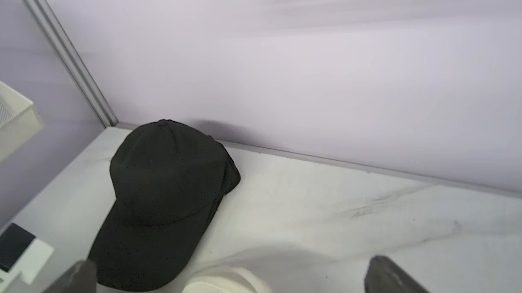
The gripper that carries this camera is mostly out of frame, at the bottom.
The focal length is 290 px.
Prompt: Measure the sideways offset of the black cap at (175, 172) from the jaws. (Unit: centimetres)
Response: 7.4 cm left

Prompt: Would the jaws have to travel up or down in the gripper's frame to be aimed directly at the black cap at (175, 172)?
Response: down

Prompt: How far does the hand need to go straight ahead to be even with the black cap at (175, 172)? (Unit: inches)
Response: around 9.7 in

